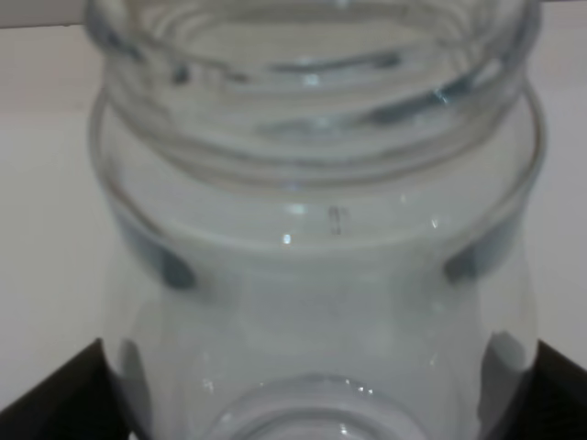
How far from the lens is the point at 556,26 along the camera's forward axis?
332 mm

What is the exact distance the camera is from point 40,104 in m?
0.31

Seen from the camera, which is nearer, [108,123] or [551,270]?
[551,270]

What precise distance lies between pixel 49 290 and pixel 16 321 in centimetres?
1.6

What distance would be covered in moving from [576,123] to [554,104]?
0.02m

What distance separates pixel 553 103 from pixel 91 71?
0.26 meters

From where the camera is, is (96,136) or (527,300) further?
(96,136)

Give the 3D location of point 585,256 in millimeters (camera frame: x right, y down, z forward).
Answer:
(115, 13, 218)

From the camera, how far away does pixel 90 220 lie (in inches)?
9.64

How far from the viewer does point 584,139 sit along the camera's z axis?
10.55 inches

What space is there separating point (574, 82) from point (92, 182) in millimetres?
255

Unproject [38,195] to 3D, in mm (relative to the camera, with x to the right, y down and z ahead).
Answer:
(-117, -13, 258)

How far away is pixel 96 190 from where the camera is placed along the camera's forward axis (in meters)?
0.26

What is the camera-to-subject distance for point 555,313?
20.1cm

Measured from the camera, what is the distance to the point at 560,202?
0.786 ft

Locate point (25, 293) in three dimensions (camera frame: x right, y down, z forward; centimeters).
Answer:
(-10.4, 2.7, 21.8)

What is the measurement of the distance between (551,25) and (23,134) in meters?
0.31

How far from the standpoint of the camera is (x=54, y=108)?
306 millimetres

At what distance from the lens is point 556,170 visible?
10.00 inches

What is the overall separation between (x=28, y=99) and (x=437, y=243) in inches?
9.33
